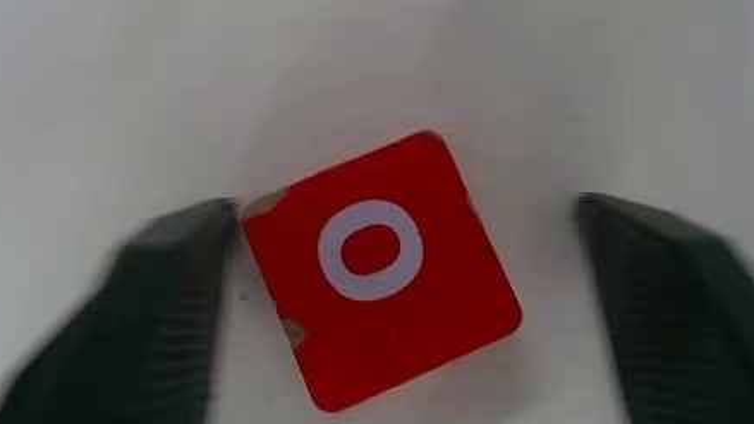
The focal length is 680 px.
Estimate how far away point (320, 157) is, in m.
0.107
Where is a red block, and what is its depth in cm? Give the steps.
Location: (377, 258)
Opposite edges: (333, 168), (424, 370)
Size in the image = √((424 - 333)² + (370 - 168)²) = 222 px
Real size ≈ 3.0 cm
Depth = focal length × real size / size in the image = 680 × 3.0 / 222 = 9.2 cm
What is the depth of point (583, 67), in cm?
10.6
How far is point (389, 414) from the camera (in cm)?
10.2
